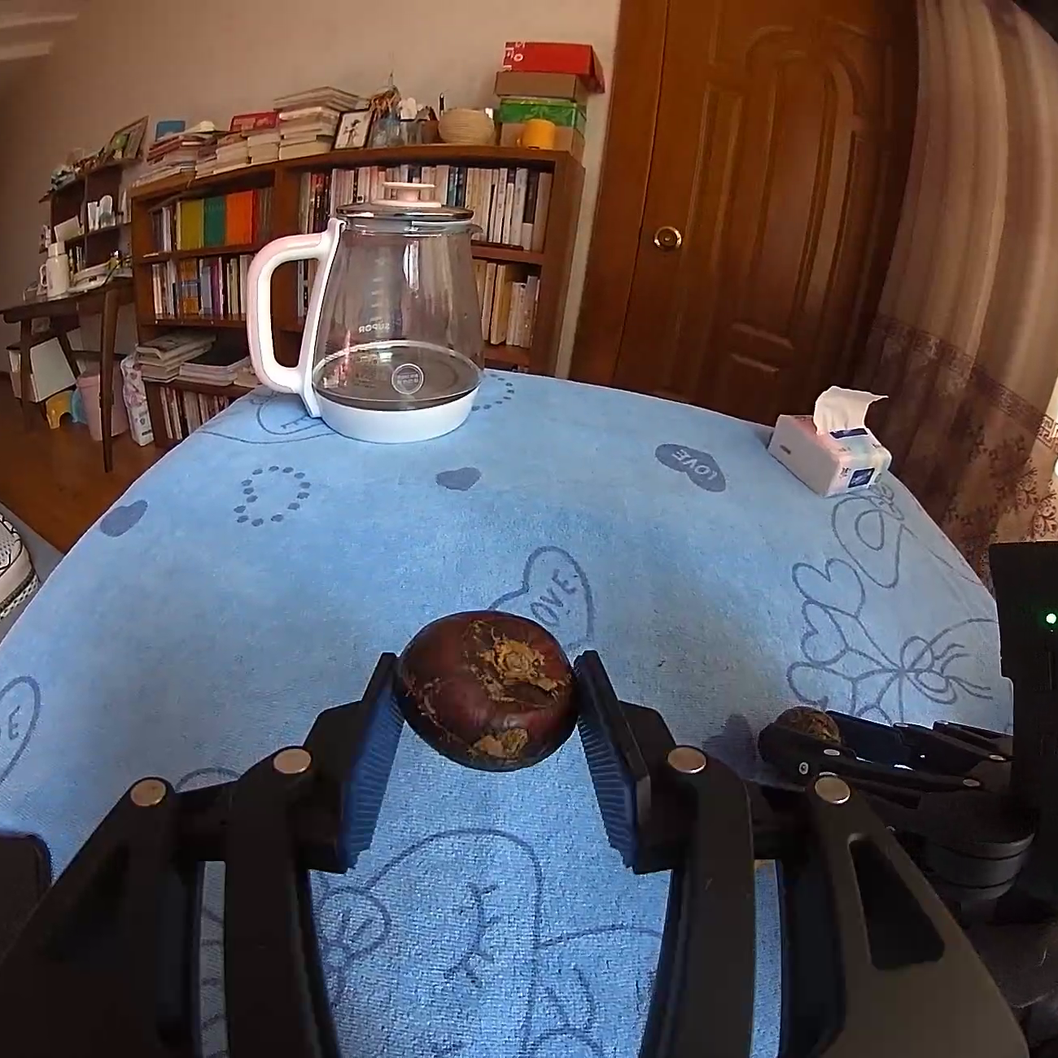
Q: distance between the dark brown round fruit @ (487, 688) and the blue tablecloth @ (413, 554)? 19.1 cm.
How far should the jaws open to grab the dark brown round fruit? 3.9 cm.
From this vantage point, how far off is the blue tablecloth? 28.4 cm.
